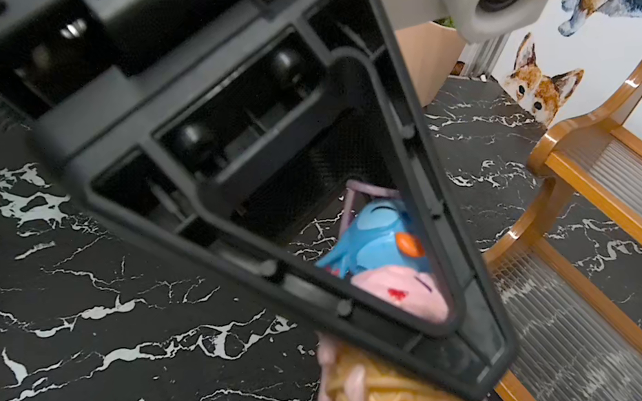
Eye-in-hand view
Along the camera's viewing axis, point <484, 391> is 8 cm out.
Along the camera's viewing axis, point <65, 138> is 9 cm out.
Along the camera's viewing axis, point <591, 388> is 36 cm out.
Along the camera's viewing axis, point <51, 165> is 9 cm out.
